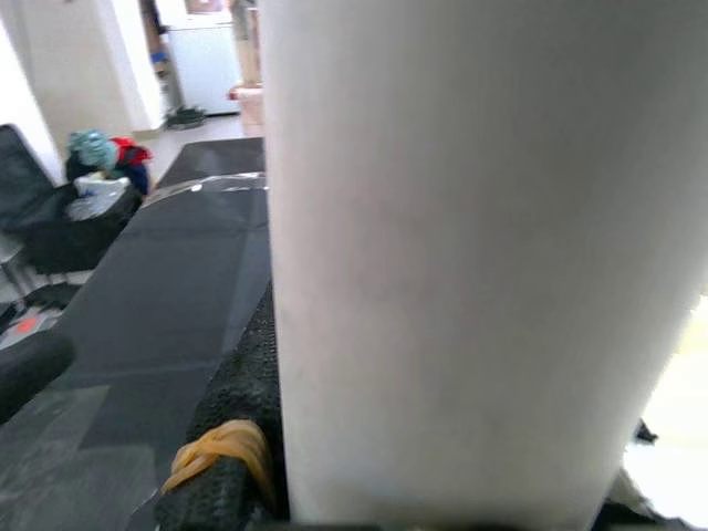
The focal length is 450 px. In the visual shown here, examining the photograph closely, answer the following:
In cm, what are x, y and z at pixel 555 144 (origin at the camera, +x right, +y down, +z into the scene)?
(1.9, -1.1, 4.3)

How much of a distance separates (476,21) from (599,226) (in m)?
0.023

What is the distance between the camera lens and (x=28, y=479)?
0.791 ft

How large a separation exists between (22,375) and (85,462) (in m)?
0.151

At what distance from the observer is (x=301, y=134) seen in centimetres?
4.9

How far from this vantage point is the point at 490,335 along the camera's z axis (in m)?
0.049

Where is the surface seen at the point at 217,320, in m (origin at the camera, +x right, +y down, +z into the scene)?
(-0.106, 0.048, 0.349)

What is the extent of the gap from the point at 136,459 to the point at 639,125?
11.14 inches

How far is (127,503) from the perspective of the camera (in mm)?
227

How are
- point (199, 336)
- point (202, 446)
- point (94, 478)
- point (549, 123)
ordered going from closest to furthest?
point (549, 123), point (202, 446), point (94, 478), point (199, 336)

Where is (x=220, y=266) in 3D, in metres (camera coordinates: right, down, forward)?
(-0.123, 0.007, 0.416)

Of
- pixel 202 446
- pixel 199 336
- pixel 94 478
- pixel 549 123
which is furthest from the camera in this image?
pixel 199 336

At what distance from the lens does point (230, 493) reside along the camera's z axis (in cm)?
6.3

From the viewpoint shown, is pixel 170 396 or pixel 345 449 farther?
pixel 170 396

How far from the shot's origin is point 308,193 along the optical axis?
0.166 ft

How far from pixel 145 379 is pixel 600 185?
0.314m

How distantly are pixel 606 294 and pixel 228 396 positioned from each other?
0.054 meters

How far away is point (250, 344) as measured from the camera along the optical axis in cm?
7.6

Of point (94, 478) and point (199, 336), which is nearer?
point (94, 478)

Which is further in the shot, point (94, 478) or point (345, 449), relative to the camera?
point (94, 478)

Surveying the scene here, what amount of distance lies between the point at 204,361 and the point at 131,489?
92 mm

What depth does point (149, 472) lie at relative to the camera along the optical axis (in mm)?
241

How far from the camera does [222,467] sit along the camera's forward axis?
6.6 cm
